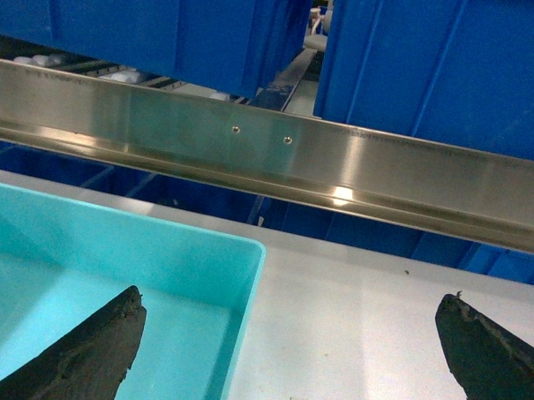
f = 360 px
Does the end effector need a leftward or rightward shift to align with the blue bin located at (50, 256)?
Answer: left
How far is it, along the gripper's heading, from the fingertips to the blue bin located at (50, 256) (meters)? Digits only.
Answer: 0.24
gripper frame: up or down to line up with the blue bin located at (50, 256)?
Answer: down
